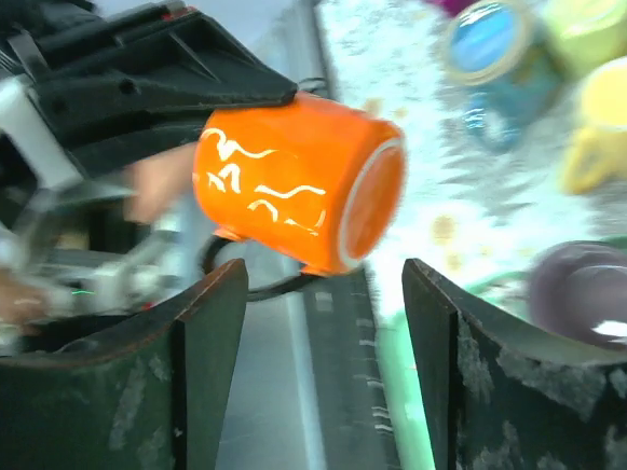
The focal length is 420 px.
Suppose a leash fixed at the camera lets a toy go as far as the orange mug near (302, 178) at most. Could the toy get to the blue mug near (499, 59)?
no
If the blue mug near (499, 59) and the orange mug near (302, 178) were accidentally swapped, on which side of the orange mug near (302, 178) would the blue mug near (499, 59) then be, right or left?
left
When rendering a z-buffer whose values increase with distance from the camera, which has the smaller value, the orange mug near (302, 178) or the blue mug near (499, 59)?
the orange mug
